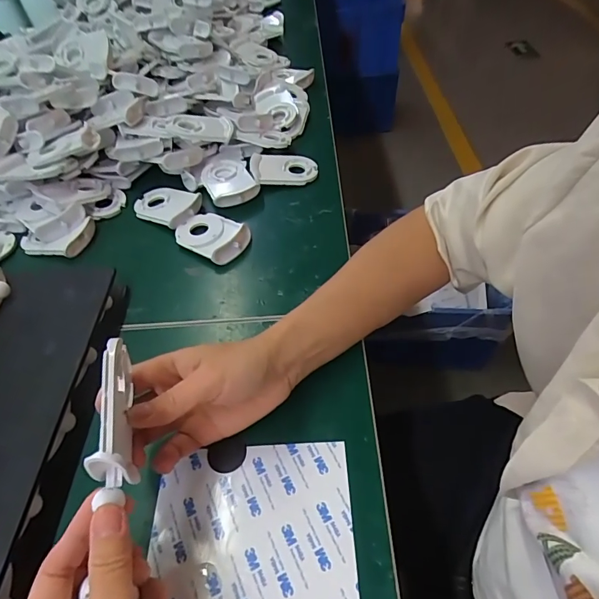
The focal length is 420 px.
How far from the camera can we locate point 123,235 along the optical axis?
50.8cm

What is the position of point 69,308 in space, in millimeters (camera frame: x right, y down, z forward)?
(-209, 8, 381)

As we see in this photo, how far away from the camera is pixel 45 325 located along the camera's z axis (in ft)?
1.22

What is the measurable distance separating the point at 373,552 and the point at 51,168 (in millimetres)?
511

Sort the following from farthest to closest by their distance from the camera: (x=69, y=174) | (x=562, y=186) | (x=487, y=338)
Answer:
(x=487, y=338) > (x=69, y=174) > (x=562, y=186)

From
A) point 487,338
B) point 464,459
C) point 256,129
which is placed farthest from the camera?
point 487,338

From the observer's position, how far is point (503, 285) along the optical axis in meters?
0.32

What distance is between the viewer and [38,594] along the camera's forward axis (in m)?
0.21

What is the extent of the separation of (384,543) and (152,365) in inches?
7.66

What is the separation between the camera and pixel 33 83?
1.880 feet

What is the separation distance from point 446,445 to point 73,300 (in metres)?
0.43

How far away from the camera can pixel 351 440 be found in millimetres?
317

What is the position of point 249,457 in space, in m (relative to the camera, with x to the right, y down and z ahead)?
(-0.038, 0.119, 0.315)

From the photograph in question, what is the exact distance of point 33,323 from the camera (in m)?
0.38

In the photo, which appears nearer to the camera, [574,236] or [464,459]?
[574,236]

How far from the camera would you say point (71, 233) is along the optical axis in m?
0.48

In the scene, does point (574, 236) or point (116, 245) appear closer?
point (574, 236)

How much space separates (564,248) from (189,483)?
292mm

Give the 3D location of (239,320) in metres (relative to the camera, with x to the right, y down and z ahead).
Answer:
(-0.057, 0.020, 0.400)

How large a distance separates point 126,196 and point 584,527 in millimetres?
565

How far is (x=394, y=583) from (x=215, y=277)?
1.009 feet

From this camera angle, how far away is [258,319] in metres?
0.40

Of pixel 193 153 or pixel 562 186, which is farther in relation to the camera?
pixel 193 153
